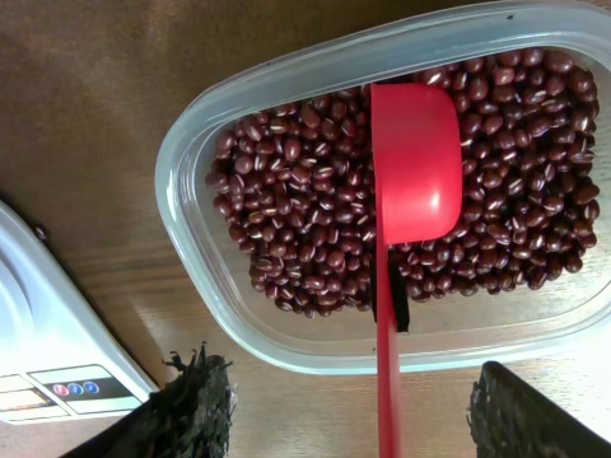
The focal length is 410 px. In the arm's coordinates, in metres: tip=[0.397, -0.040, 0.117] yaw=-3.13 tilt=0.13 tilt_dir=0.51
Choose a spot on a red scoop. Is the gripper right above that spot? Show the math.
Red scoop: at (415, 126)
Where the gripper would land: (380, 225)
Offset right in the image ≈ 0.011 m
Offset up in the image ≈ 0.044 m
Image right, in the arm's axes = (cos(yaw), sin(yaw)) = (cos(-3.13), sin(-3.13)) = (-1.000, -0.012)
Image up, in the arm's axes = (-sin(yaw), cos(yaw)) = (0.012, -1.000)
Move = offset right * image right + offset up * image up = 0.011 * (-1.000, -0.012) + 0.044 * (0.012, -1.000) = (-0.010, -0.044) m
Goal = tip + move = (0.397, -0.040) + (-0.010, -0.044) = (0.387, -0.084) m
Distance to move = sqrt((-0.010)^2 + (-0.044)^2) = 0.045 m
Lined up (within 0.02 m)? 0.045 >= 0.02, so no
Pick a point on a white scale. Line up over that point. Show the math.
White scale: at (45, 369)
Where the gripper would land: (380, 225)
Offset right in the image ≈ -0.231 m
Offset up in the image ≈ -0.145 m
Image right, in the arm's axes = (cos(yaw), sin(yaw)) = (cos(-3.13), sin(-3.13)) = (-1.000, -0.012)
Image up, in the arm's axes = (-sin(yaw), cos(yaw)) = (0.012, -1.000)
Move = offset right * image right + offset up * image up = -0.231 * (-1.000, -0.012) + (-0.145) * (0.012, -1.000) = (0.229, 0.148) m
Goal = tip + move = (0.397, -0.040) + (0.229, 0.148) = (0.626, 0.108) m
Distance to move = sqrt(0.229^2 + 0.148^2) = 0.273 m
Lined up already (within 0.02 m)? 0.273 >= 0.02, so no
